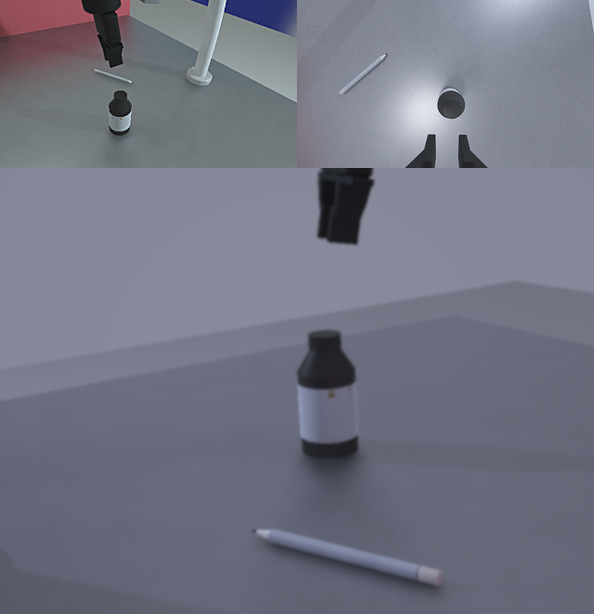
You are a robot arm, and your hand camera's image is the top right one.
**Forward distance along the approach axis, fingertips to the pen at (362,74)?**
18.6 cm

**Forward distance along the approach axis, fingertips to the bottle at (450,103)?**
8.5 cm

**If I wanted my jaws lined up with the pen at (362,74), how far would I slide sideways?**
20.4 cm left

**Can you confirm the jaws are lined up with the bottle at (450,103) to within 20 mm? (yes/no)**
Yes

